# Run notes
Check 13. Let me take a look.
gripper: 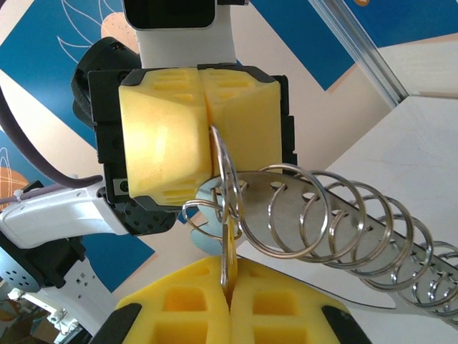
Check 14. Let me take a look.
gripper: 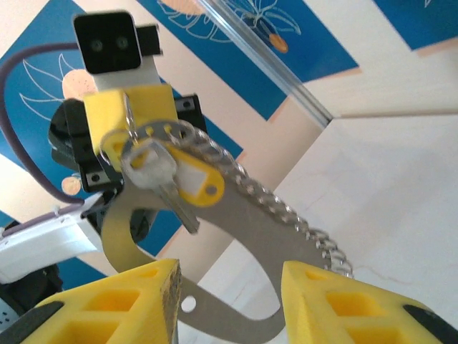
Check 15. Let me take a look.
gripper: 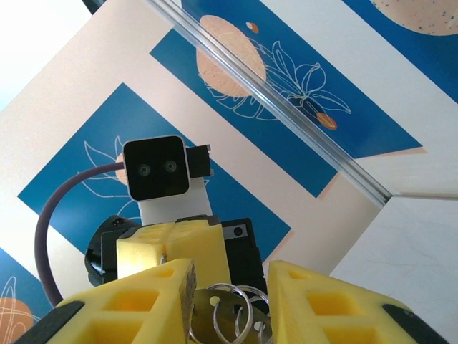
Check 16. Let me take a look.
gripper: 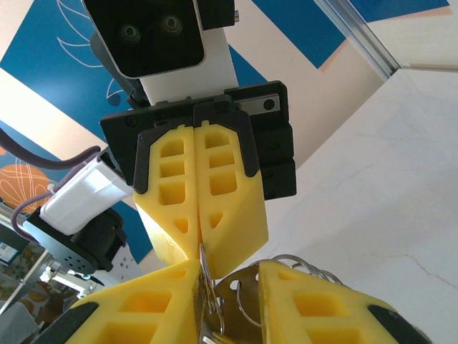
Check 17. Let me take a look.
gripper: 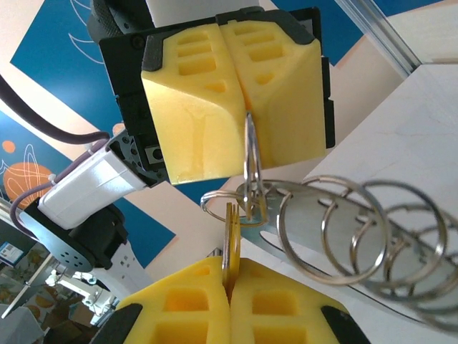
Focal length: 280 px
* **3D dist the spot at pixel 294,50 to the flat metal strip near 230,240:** 0.05 m
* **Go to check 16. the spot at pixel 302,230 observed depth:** 0.58 m
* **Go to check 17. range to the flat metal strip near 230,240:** 0.08 m
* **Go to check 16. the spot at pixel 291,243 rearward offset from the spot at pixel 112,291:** 0.52 m
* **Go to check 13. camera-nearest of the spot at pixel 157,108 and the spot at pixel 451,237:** The spot at pixel 157,108
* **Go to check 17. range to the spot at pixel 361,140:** 0.64 m
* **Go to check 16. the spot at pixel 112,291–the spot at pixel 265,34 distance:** 0.74 m
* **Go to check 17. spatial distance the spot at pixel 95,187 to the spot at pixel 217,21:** 0.25 m
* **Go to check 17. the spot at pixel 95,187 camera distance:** 0.30 m
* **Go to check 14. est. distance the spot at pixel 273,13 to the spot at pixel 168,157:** 0.61 m
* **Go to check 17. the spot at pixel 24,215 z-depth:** 0.34 m
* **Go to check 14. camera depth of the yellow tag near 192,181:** 0.13 m
